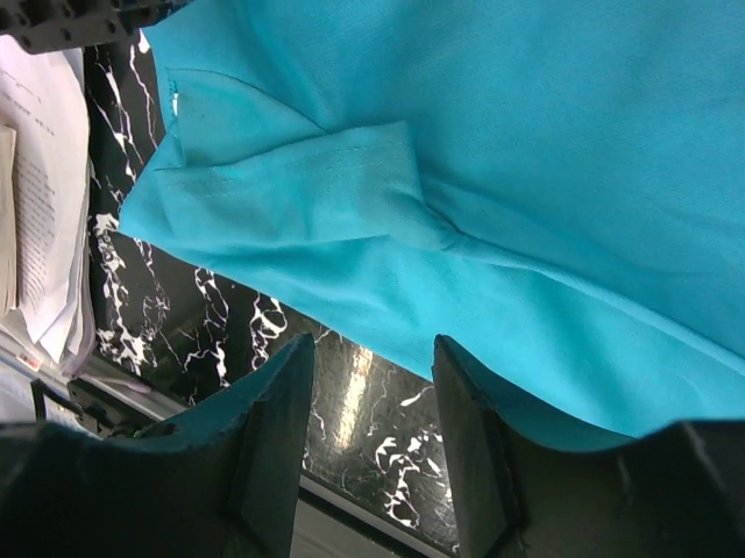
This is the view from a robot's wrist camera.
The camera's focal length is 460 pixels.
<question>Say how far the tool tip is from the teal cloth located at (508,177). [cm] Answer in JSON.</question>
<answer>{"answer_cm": 9.0}</answer>
